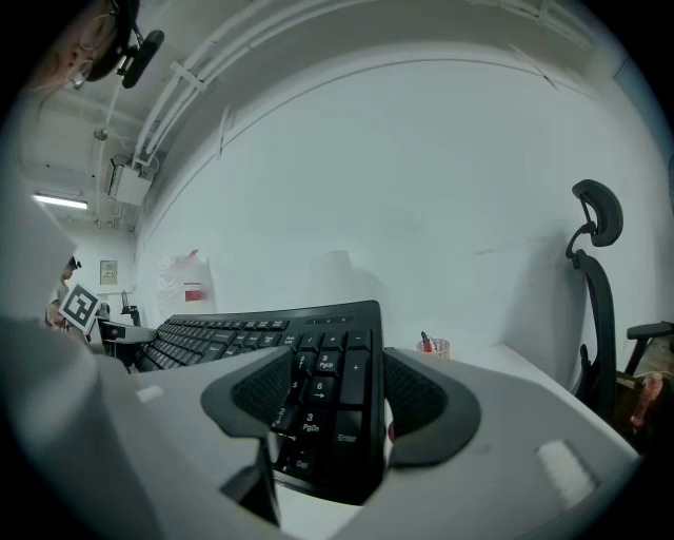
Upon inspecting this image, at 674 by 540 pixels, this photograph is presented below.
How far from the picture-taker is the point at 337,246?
562 millimetres

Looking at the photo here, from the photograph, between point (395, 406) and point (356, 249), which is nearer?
point (395, 406)

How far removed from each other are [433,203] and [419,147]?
0.236 meters

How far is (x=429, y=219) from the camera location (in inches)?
18.15

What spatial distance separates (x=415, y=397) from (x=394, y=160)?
657 mm

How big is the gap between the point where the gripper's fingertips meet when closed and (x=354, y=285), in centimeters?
31.4

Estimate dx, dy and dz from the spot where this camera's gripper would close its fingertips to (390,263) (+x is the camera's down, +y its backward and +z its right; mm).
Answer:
(-72, -393, 184)

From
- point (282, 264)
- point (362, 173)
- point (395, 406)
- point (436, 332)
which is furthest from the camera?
point (282, 264)

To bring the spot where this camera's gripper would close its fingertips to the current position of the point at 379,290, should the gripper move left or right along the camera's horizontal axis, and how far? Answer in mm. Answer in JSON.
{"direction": "right", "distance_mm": 151}

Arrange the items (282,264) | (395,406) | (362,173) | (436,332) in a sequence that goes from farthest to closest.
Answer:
(282,264)
(362,173)
(436,332)
(395,406)

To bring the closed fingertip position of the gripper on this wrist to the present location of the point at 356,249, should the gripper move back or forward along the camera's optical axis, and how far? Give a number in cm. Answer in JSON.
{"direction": "forward", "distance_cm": 43.2}

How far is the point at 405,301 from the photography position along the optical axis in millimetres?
478

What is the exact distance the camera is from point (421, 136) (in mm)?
461

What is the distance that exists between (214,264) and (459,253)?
1179 millimetres

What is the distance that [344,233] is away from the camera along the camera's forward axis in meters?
0.554

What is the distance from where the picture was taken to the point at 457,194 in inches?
16.83

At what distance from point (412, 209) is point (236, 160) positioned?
41.43 inches

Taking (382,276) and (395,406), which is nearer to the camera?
(395,406)

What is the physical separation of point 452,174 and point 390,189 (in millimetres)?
233

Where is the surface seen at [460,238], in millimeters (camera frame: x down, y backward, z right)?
(-95, -426, 399)

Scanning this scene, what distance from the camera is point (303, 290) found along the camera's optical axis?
1.973 ft

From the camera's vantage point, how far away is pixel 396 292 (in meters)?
0.490

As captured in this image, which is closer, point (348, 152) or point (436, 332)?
point (436, 332)

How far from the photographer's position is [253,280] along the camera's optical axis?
2.279 feet

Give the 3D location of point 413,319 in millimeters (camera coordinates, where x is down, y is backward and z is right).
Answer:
(160, -466, 248)

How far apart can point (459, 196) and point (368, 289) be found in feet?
1.463

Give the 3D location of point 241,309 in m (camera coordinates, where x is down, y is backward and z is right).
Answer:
(0.205, -0.720, -0.472)
